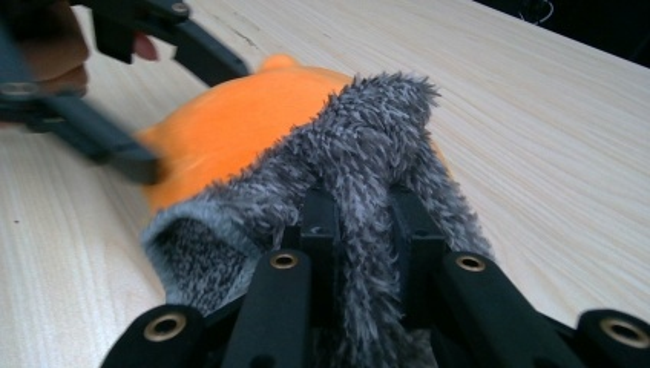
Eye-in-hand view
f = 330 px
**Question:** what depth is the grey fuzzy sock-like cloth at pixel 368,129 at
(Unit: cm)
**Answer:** 9.5 centimeters

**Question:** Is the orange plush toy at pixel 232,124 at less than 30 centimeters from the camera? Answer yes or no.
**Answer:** Yes

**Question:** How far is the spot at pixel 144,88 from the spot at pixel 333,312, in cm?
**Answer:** 29.5 centimeters

